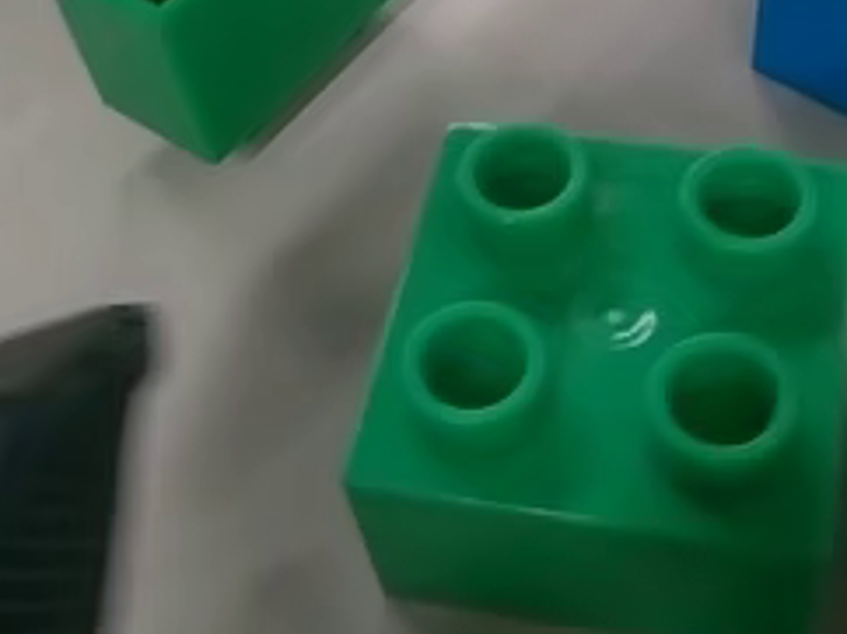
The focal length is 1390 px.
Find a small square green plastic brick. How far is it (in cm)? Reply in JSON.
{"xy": [603, 429], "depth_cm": 9.2}
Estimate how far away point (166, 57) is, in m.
0.118
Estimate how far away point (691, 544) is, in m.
0.087
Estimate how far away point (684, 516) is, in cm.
8.7
